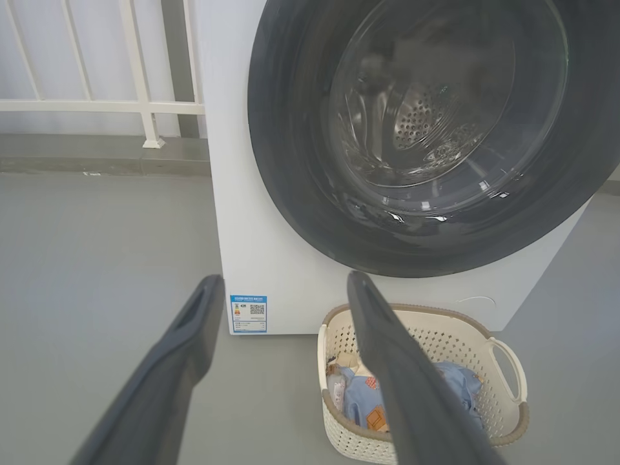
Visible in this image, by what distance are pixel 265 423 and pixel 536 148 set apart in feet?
1.86

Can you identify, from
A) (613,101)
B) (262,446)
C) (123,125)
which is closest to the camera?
(613,101)

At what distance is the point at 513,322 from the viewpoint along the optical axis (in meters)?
0.74

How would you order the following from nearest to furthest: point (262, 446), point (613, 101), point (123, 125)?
point (613, 101) < point (262, 446) < point (123, 125)

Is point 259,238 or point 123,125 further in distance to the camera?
point 123,125

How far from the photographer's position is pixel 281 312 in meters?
0.60

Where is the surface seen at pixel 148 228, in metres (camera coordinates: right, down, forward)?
(-0.469, -0.012, 0.912)

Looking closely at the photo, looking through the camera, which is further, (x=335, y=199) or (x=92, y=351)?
(x=92, y=351)

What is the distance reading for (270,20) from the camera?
30.7 cm

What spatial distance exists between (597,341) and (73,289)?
3.836 feet

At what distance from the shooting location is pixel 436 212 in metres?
0.50

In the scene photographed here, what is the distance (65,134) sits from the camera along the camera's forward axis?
3.811 ft

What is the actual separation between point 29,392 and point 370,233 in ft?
2.03

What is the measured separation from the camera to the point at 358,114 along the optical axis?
437 millimetres

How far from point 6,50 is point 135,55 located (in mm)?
409

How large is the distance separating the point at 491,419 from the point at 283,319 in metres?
0.36

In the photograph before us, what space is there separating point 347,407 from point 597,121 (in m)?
0.50

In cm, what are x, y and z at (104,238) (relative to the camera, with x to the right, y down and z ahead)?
(-56.7, 1.8, 85.7)

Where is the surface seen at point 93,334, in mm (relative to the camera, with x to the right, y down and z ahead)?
(-426, 203, 611)

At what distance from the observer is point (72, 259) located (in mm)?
775

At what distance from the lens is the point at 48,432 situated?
462mm

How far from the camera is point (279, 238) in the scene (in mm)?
497

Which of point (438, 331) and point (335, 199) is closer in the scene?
point (335, 199)
